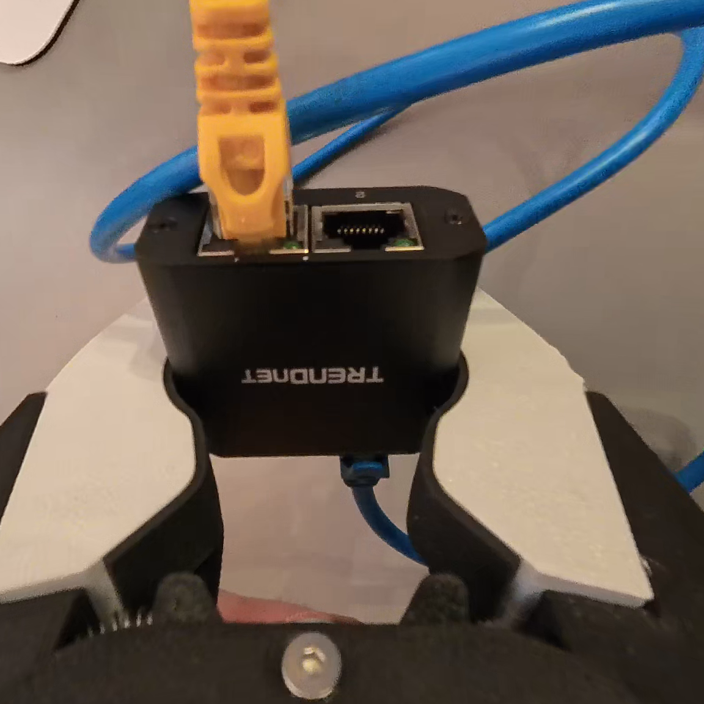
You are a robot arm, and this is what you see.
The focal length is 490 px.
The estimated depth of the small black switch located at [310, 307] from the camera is 0.079 m.
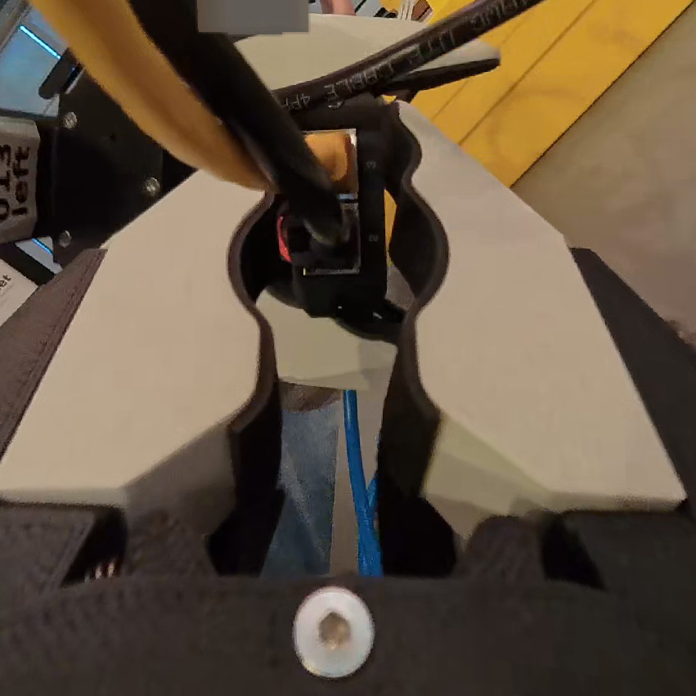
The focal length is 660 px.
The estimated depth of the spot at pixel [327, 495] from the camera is 0.451 m.
